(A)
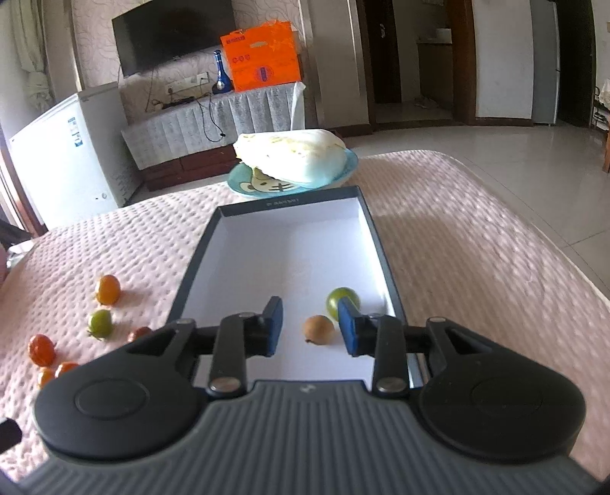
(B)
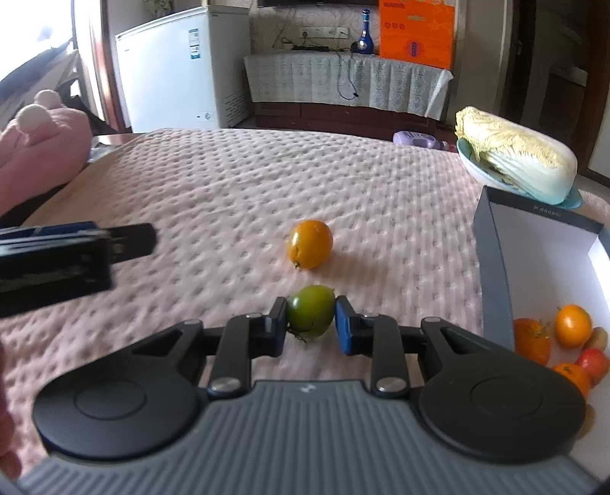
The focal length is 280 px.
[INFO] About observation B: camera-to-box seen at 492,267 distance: 0.17m
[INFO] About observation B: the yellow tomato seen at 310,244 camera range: 0.20m
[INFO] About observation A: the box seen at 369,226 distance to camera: 0.27m
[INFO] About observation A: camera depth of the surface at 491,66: 1.78m
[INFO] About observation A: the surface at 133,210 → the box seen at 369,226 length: 0.45m
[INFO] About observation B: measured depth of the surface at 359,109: 1.53m
